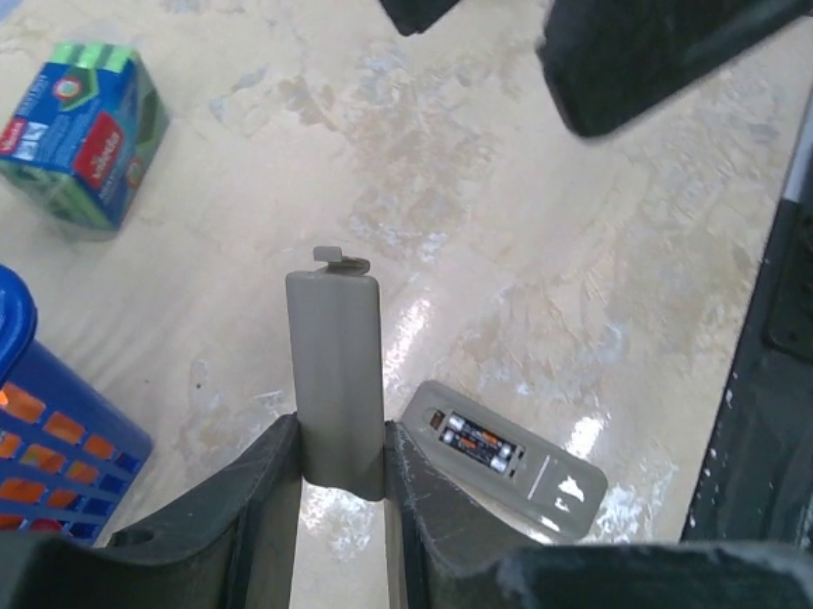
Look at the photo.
From the viewpoint of the camera, is the batteries to the right or left of the grey battery cover at 332,350?
right
Which way, left or right, should the grey battery cover at 332,350 be dragged across the image to reach the remote control?
right
Depth check: is the grey battery cover at 332,350 closer to or farther from the camera than the batteries is? Answer closer or farther.
closer
Is the remote control located up or down from the grey battery cover at 332,350, as seen in the picture?
down
Compared to the grey battery cover at 332,350, is the batteries down or up on screen?
down
Does the remote control lie farther from the camera than the grey battery cover at 332,350, or closer to it?
farther
